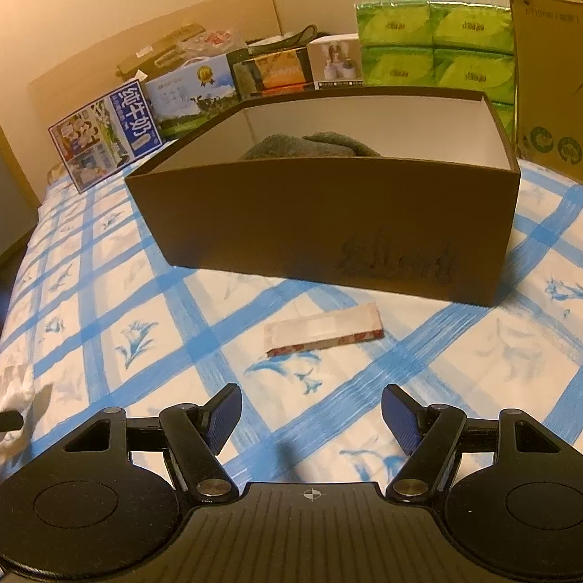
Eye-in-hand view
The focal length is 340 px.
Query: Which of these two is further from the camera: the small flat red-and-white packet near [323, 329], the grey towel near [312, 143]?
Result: The grey towel.
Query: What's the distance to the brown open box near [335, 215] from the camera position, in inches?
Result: 9.1 in.
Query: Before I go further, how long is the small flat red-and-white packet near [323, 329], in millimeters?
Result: 91 mm.
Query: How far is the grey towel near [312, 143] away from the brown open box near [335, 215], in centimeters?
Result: 11.8 cm.
